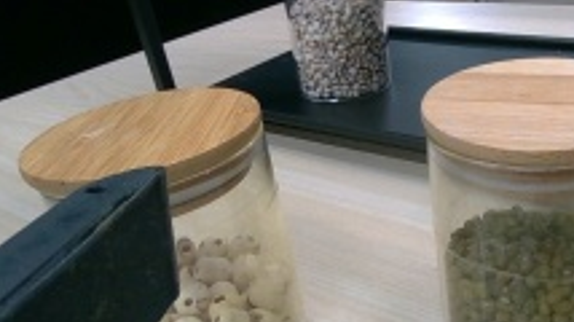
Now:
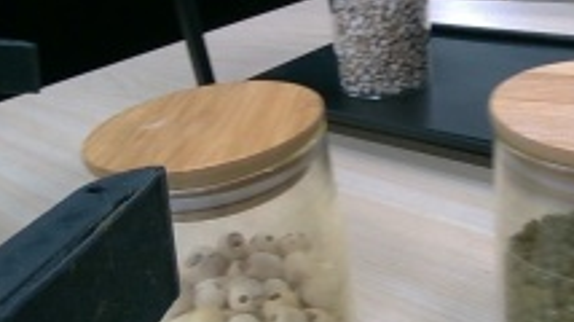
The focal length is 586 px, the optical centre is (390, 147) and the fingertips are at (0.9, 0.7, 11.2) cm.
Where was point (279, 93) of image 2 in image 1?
[218, 99]
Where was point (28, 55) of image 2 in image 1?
out of view
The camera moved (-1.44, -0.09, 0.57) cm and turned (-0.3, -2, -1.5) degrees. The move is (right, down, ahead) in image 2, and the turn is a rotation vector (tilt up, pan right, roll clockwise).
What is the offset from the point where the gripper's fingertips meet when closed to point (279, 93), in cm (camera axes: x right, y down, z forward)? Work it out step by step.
Same point in image 1: (218, 99)
Lens distortion: small
With the camera's turn undone = (218, 99) rotated by (0.3, 2, 1.5) degrees = (241, 92)
Parallax in x = 241 - 279 = -38 px
Pixels from centre = 241 - 390 = -149 px
Depth = (focal length · move right - pixels from centre · move ahead) / parallax = (586 · (-1.44) - (-149) · 0.57) / (-38) = (-843.84 - (-84.93)) / (-38) = -758.91 / (-38) = 20.0 cm
Right of the camera = (x - centre x) · depth / focal length = (279 - 390) · 20.0 / 586 = -3.8 cm
Down from the camera = (y - centre y) · depth / focal length = (93 - 147) · 20.0 / 586 = -1.8 cm
From the fingertips = (right, down, depth) - fingertips = (-3.8, -1.8, 20.0) - (0.9, 0.7, 11.2) = (-4.7, -2.5, 8.8) cm
Between the fingers? no
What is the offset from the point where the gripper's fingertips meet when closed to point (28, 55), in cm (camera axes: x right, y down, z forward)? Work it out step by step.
Same point in image 1: out of view, so can't triangulate
Estimated depth ≈ 29.2 cm
Right of the camera ≈ -18.3 cm
Down from the camera ≈ -4.7 cm
From the fingertips = (right, down, depth) - fingertips = (-18.3, -4.7, 29.2) - (0.9, 0.7, 11.2) = (-19.2, -5.4, 18.0) cm
Between the fingers? no
